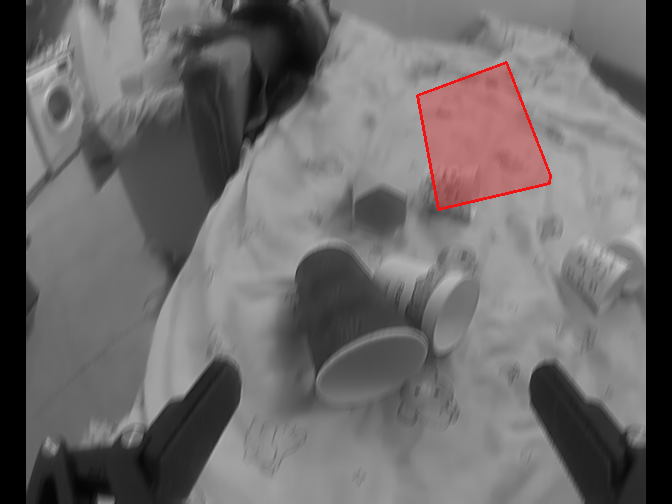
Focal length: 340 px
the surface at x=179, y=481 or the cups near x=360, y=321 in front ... the surface at x=179, y=481
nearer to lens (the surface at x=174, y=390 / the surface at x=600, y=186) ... the surface at x=174, y=390
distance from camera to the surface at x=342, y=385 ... 239 millimeters
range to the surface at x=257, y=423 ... 226 millimeters
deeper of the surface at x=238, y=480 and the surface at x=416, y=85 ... the surface at x=416, y=85
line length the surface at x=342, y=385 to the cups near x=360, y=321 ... 56 millimeters
